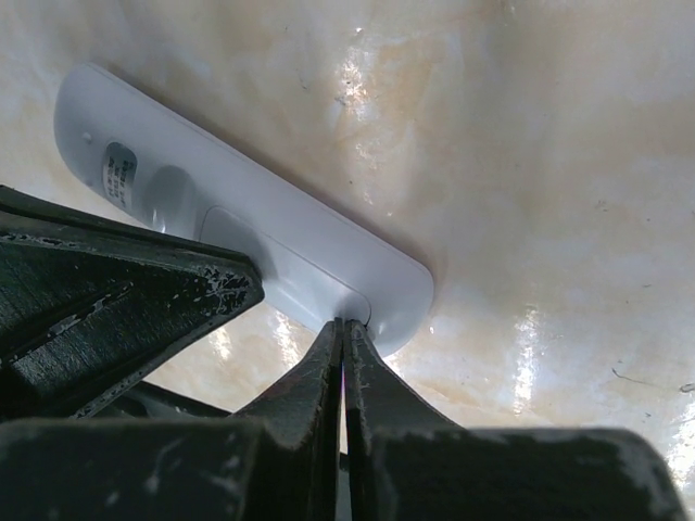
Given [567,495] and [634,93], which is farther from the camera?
[634,93]

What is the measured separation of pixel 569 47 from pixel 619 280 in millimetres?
61

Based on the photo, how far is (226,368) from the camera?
24.0 centimetres

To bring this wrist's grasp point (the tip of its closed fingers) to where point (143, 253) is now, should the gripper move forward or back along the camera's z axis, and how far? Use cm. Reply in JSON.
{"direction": "back", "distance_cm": 2.5}

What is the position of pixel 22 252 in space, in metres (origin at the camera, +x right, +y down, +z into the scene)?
(-0.078, -0.002, 0.112)

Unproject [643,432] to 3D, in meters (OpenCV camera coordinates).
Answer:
(0.093, 0.054, 0.144)

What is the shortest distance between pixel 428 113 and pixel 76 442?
0.356 feet

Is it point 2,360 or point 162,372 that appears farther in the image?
point 162,372

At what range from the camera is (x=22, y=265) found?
11.3 centimetres

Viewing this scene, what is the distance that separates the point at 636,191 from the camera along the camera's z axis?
10.8 cm

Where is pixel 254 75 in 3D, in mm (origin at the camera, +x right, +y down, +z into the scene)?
(-27, -54, 138)

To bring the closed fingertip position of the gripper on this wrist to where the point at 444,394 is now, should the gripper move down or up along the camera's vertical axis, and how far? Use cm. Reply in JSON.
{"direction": "down", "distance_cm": 2.9}

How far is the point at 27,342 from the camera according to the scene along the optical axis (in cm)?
11.7

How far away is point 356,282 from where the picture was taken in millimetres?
139

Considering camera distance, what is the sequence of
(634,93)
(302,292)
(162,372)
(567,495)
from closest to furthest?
(567,495)
(634,93)
(302,292)
(162,372)

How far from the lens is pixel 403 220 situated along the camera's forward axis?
0.467 ft

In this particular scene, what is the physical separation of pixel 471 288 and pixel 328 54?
79mm

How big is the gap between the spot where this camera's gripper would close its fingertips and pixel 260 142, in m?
0.07

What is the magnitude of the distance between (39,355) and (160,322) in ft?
0.10

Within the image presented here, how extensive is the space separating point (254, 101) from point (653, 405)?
15.1 centimetres

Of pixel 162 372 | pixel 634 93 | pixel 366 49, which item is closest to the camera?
pixel 634 93

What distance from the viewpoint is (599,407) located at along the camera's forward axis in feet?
0.48

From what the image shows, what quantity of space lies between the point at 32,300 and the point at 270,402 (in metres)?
0.07

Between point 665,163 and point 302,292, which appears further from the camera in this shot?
point 302,292

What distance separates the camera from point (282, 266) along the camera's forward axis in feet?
0.47

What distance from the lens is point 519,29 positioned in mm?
101

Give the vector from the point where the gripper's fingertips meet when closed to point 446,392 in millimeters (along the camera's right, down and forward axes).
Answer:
(38, 28, 26)
